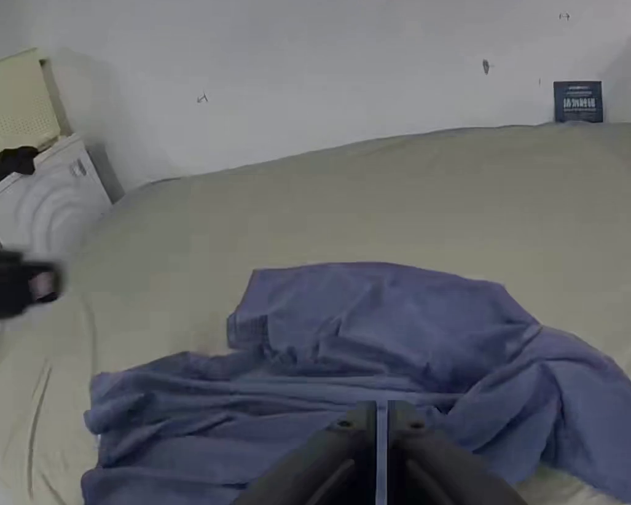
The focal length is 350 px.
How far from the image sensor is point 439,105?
3.229ft

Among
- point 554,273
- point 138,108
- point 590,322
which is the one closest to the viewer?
point 590,322

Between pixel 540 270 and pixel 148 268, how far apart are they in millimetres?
737

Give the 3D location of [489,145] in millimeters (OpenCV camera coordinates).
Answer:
(435, -280, 787)

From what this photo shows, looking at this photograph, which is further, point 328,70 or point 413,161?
point 328,70

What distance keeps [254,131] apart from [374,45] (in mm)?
513

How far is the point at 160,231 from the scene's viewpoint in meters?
0.884

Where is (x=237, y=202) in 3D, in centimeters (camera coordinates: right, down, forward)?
(-20.3, -12.7, 88.8)

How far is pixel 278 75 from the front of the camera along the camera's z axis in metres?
1.069

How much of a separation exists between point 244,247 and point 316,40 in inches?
28.72

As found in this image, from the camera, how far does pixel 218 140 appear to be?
1.263 meters

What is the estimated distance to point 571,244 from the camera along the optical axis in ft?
1.327

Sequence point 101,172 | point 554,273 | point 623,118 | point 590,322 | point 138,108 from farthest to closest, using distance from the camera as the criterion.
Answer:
point 101,172, point 138,108, point 623,118, point 554,273, point 590,322

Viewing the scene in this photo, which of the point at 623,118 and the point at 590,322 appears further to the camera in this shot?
the point at 623,118

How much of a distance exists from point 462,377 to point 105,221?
1284mm

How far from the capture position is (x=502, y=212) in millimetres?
521

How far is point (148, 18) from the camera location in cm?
104.0

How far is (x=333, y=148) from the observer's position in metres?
1.076

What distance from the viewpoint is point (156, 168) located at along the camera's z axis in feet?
4.624

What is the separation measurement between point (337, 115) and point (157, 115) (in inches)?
29.19

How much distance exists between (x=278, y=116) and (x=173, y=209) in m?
0.470

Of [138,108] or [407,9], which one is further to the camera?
[138,108]

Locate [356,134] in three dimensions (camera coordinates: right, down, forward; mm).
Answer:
(128, -391, 1114)
